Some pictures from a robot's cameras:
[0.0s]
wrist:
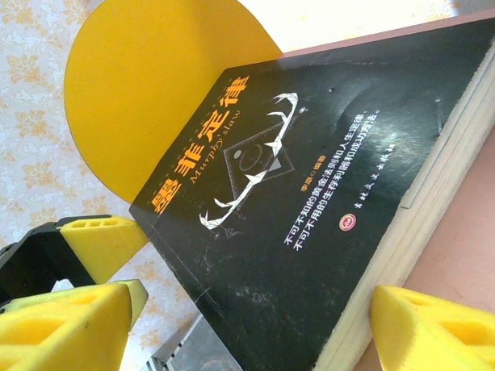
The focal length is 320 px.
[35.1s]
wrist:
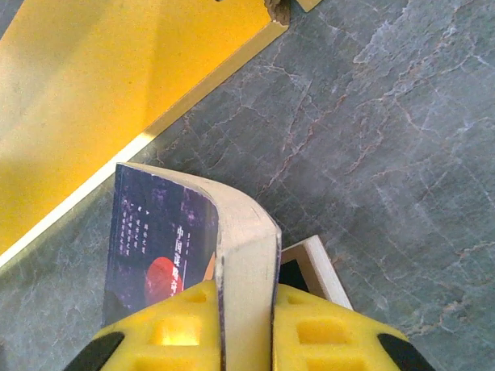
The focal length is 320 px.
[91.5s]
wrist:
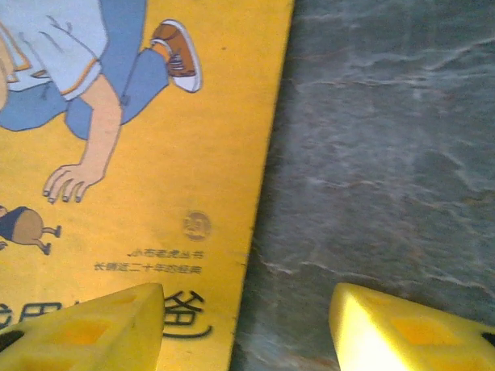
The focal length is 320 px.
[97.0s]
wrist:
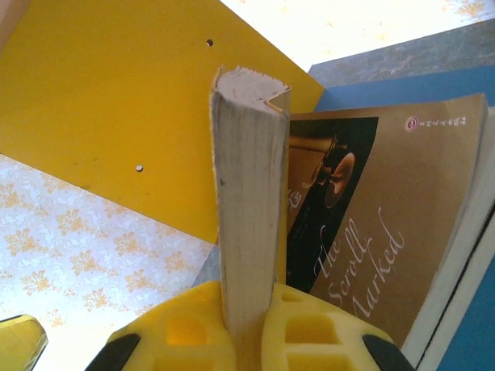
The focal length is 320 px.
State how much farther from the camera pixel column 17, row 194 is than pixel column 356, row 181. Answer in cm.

Roughly 41.9 cm.

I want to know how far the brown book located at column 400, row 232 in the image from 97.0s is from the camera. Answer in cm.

Roughly 15.1 cm.

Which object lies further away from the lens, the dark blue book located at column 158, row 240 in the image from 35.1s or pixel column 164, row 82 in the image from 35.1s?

Pixel column 164, row 82 in the image from 35.1s.

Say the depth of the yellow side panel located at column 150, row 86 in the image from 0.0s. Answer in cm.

Roughly 24.7 cm.

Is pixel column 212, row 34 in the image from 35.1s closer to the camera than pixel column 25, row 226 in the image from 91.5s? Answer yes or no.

No.

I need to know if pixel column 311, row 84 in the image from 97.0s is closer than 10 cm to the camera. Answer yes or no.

No.

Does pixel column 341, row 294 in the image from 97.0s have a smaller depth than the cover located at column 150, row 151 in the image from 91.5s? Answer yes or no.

No.

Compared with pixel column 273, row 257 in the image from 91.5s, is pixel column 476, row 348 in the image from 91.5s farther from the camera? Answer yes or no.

No.

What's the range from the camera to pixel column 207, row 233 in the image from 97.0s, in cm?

Roughly 31.1 cm.

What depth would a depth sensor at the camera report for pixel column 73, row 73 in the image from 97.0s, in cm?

Roughly 24.2 cm.

